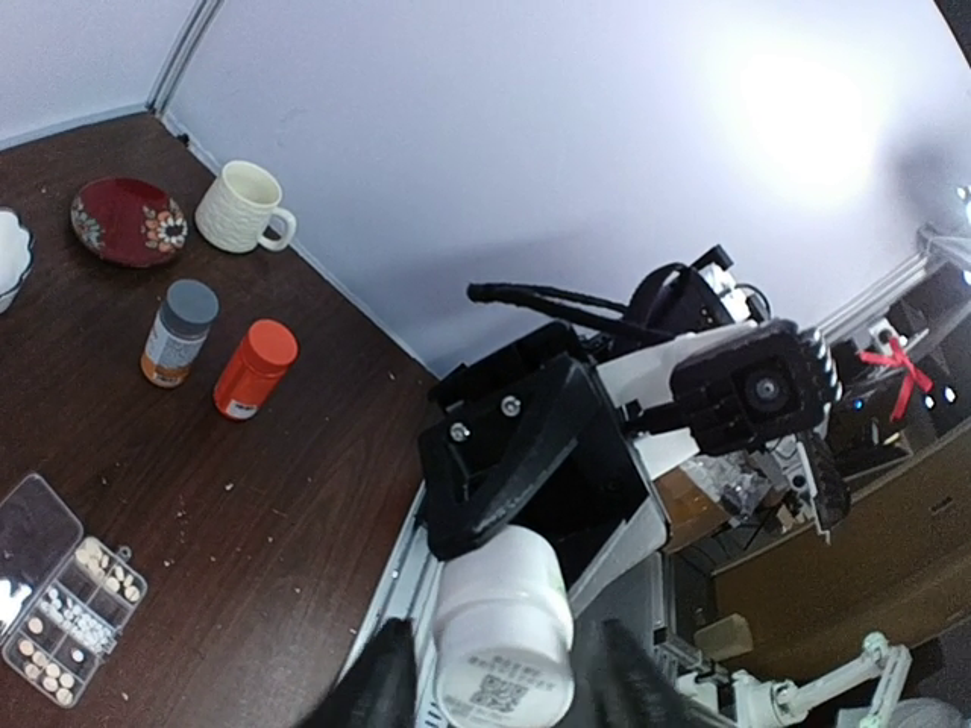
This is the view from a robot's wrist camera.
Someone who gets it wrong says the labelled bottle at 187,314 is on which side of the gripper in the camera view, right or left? right
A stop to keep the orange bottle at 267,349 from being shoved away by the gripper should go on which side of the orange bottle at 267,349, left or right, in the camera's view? left
